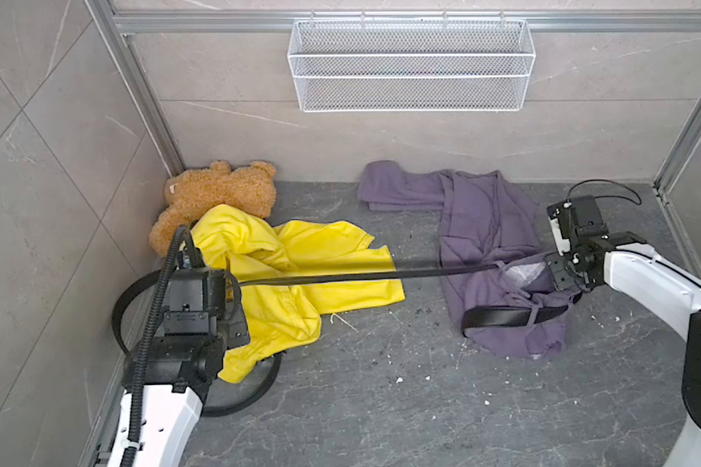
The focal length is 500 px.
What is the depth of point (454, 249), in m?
1.066
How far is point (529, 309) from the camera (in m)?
0.875
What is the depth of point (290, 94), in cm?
93.1
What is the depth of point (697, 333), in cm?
50.5
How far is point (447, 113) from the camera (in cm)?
109.8
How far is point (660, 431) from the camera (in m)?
0.863
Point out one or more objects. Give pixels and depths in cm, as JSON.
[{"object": "white wire mesh basket", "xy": [348, 75], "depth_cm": 95.1}]
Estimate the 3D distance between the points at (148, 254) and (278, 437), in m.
0.529
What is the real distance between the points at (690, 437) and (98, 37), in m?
1.121
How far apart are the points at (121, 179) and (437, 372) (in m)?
0.731
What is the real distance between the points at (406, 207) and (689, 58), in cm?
66.3
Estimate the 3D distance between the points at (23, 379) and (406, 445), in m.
0.596
